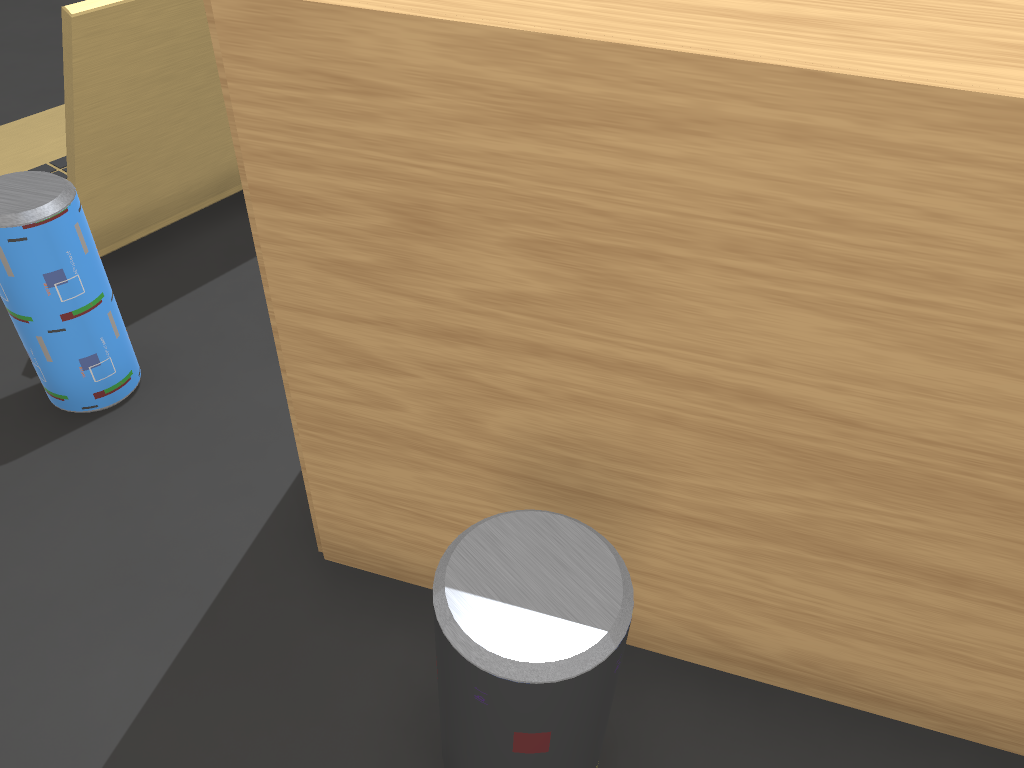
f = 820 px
- depth of the spot at (x=575, y=751) (meters): 0.287
- the can @ (x=528, y=641) vs the spot at (x=467, y=431) nearer: can @ (x=528, y=641)
- the spot at (x=6, y=112) vs the spot at (x=798, y=43) farther: spot at (x=6, y=112)
- sensor-to-spot at (x=814, y=640) distance (meters): 0.345
- d(the spot at (x=820, y=171), the can @ (x=528, y=641)) (meters): 0.159
- distance between the spot at (x=814, y=640) and the spot at (x=467, y=431) (meters): 0.171
